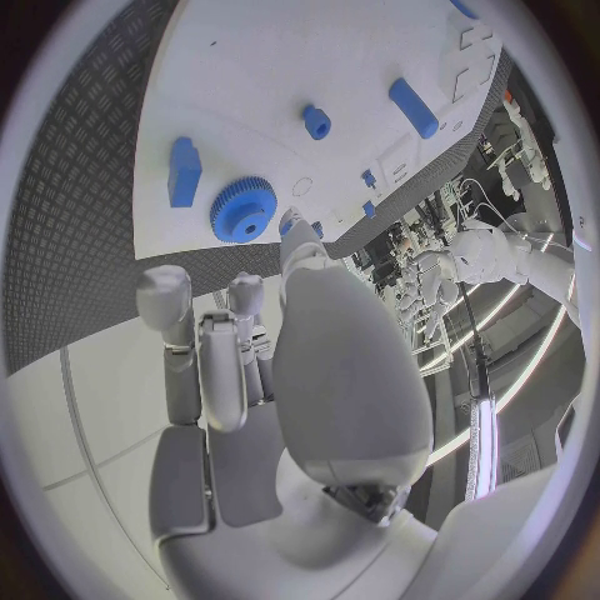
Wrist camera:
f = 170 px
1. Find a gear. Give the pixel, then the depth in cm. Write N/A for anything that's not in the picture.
(244, 210), 11.8 centimeters
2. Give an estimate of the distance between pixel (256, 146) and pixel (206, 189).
It's about 4.2 centimeters.
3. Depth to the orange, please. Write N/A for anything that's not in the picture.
N/A
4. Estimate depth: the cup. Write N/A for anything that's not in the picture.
N/A
